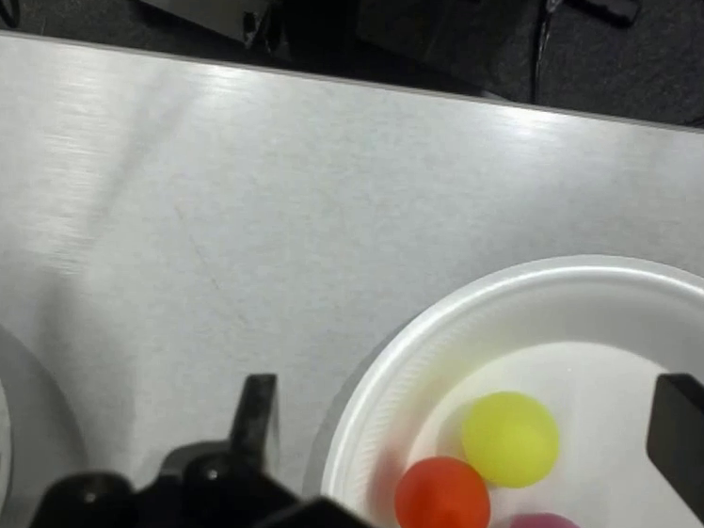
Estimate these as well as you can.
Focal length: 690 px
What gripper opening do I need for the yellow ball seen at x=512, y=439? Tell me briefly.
Best guess: 4 cm.
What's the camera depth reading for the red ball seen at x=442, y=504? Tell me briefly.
Somewhere near 27 cm.
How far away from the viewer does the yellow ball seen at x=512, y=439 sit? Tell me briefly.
28 cm, roughly.
